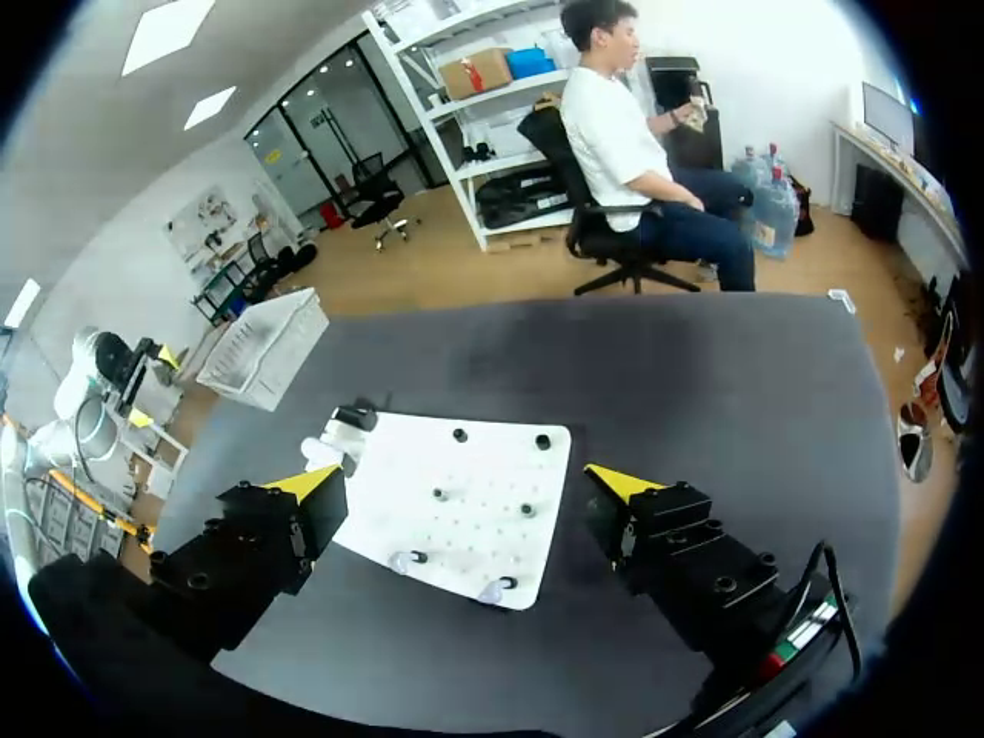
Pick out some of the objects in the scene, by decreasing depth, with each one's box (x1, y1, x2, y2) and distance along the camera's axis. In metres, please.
- black office chair: [243, 232, 291, 304], 2.958 m
- black office chair: [352, 154, 409, 252], 2.696 m
- brown cardboard box: [486, 226, 567, 254], 1.895 m
- black bag: [475, 166, 570, 229], 1.796 m
- white metal shelf: [481, 209, 573, 237], 1.780 m
- white metal shelf: [455, 151, 546, 180], 1.678 m
- white plastic basket: [197, 289, 329, 412], 0.651 m
- white perforated board: [320, 414, 570, 610], 0.255 m

